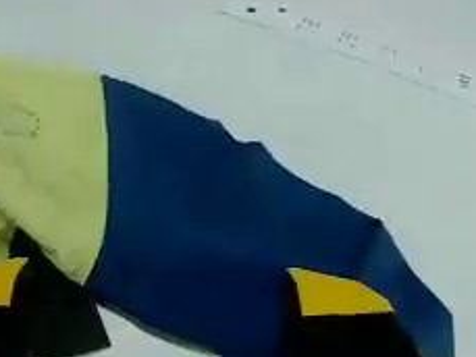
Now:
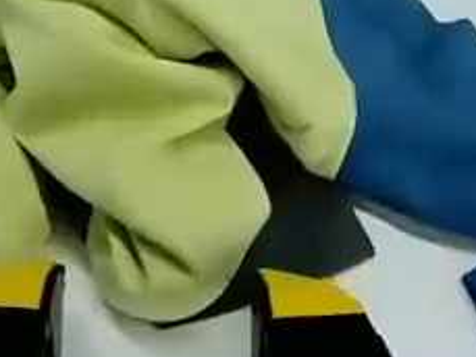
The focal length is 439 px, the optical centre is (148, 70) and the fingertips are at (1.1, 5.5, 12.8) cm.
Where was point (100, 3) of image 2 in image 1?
out of view
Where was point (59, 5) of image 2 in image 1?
out of view
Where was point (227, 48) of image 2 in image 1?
out of view
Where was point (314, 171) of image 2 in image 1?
[70, 277]
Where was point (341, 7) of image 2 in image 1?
[129, 138]
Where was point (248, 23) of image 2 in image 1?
[14, 175]
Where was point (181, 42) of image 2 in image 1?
out of view
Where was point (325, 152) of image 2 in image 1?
[74, 266]
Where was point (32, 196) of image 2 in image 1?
out of view
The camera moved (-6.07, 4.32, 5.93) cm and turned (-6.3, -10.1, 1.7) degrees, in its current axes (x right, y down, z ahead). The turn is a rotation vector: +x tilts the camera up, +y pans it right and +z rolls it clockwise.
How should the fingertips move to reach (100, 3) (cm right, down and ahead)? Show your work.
Match in image 1: out of view, so can't triangulate
Estimated depth: about 13.7 cm
Right of the camera = (x - centre x) * depth / focal length = (100 - 148) * 13.7 / 439 = -1.5 cm
Down from the camera = (y - centre y) * depth / focal length = (3 - 70) * 13.7 / 439 = -2.1 cm
Offset = (right, down, depth) - fingertips = (-1.5, -2.1, 13.7) - (1.1, 5.5, 12.8) = (-2.6, -7.6, 0.9) cm
Is that point where the fingertips would close? no
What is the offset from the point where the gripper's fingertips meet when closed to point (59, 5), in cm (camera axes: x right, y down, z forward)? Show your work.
Match in image 1: out of view, so can't triangulate
Estimated depth: about 13.6 cm
Right of the camera = (x - centre x) * depth / focal length = (59 - 148) * 13.6 / 439 = -2.8 cm
Down from the camera = (y - centre y) * depth / focal length = (5 - 70) * 13.6 / 439 = -2.0 cm
Offset = (right, down, depth) - fingertips = (-2.8, -2.0, 13.6) - (1.1, 5.5, 12.8) = (-3.9, -7.5, 0.8) cm
Is that point where the fingertips would close? no
